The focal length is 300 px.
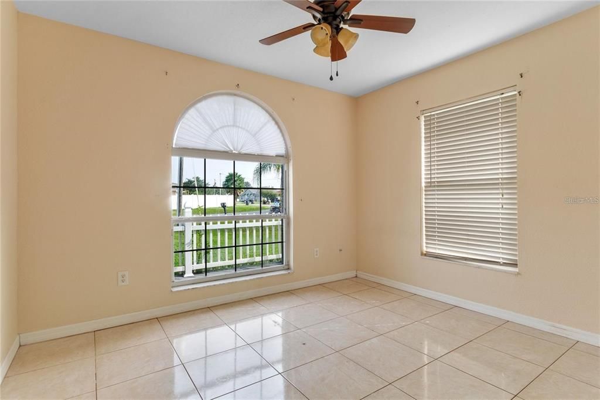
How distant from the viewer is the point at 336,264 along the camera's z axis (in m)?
4.24

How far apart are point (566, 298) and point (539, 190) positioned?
0.89 metres

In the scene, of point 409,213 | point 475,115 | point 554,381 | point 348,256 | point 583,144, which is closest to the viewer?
point 554,381

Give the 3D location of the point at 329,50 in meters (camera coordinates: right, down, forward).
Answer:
(0.21, -1.06, 2.16)

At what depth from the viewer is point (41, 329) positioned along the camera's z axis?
241cm

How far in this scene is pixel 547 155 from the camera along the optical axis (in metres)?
2.57

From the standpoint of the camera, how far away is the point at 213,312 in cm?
304

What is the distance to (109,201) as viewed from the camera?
2688mm

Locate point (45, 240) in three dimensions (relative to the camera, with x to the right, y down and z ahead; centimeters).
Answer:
(-203, 32, 243)

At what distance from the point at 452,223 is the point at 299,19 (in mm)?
2526

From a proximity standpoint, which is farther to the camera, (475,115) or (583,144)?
(475,115)

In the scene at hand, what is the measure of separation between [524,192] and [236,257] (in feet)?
9.72

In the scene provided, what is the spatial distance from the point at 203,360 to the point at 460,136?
3.16 m

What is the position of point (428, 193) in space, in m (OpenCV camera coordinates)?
(1.48, -0.08, 3.54)

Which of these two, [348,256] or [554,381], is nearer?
[554,381]

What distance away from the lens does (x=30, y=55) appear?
7.82ft

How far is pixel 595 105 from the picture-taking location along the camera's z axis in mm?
2334

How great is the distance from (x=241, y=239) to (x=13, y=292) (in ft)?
6.51

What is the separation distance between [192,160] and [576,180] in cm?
346

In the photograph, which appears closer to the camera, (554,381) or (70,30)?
(554,381)

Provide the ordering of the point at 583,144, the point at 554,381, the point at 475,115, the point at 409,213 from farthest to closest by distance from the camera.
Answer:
the point at 409,213, the point at 475,115, the point at 583,144, the point at 554,381

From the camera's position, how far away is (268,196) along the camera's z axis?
12.4 feet

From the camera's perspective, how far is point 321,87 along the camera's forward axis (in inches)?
159
